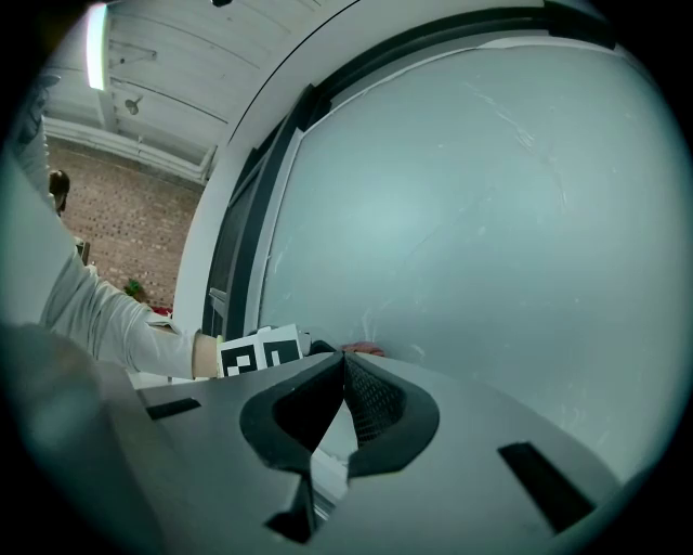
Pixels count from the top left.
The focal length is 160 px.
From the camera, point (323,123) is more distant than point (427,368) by 40.3 centimeters.
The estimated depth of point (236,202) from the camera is 104.9 centimeters.
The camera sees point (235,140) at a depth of 119.8 centimeters.
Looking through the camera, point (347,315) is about 31.3 centimeters away.
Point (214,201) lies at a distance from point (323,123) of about 117.0 centimeters.
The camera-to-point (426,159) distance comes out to 26.6 centimeters.
